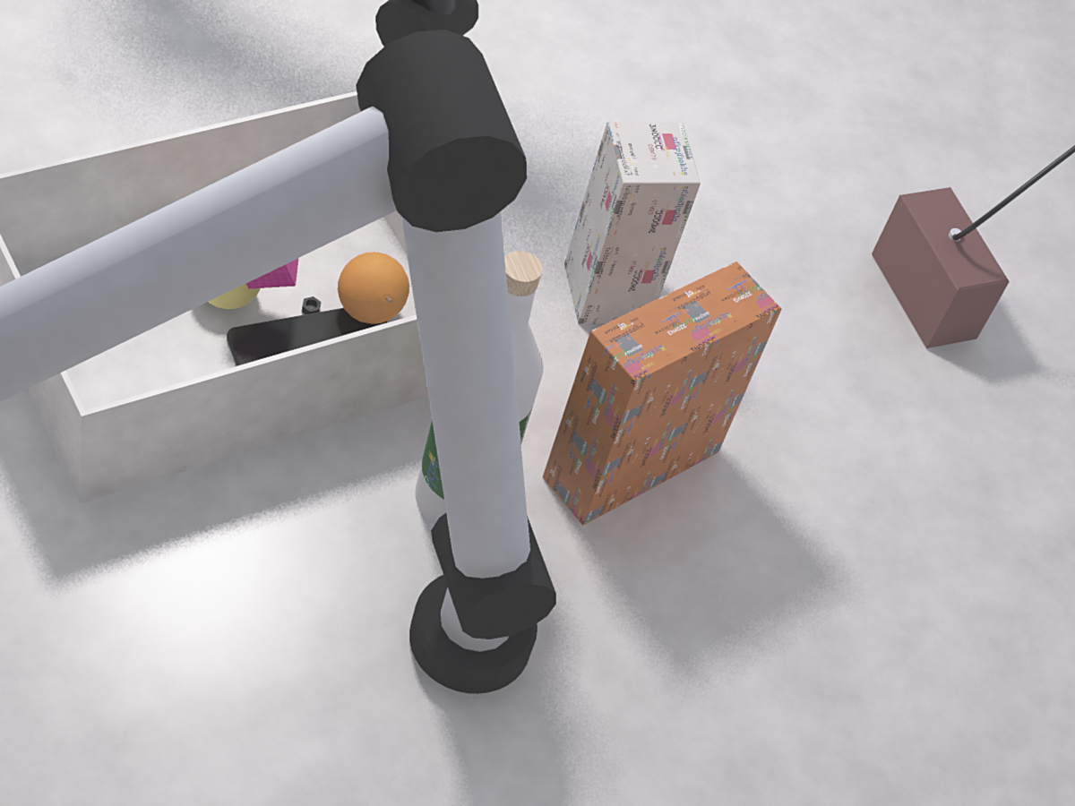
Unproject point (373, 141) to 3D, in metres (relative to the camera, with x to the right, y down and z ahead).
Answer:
(-0.090, -0.144, 1.102)

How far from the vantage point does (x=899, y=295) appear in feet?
6.42

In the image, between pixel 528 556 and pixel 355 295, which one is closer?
pixel 528 556

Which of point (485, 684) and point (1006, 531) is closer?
point (485, 684)

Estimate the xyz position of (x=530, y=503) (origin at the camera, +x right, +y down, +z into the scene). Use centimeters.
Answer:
(-0.6, 8.7, 173.4)

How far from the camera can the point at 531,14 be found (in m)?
2.12

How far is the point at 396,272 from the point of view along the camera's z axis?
177.2 centimetres

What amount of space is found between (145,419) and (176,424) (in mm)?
33

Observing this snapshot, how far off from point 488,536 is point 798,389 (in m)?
0.51

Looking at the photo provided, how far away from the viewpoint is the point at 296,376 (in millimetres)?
1658

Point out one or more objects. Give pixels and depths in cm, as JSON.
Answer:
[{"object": "box", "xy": [631, 218], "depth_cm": 175.9}]

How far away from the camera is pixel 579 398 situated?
165.0 cm

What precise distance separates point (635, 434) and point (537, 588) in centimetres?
19.7

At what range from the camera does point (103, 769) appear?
1511mm

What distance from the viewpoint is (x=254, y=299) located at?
1.81 m

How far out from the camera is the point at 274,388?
1655 mm

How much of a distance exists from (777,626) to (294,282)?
1.668 ft

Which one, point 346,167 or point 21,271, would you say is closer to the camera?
point 346,167
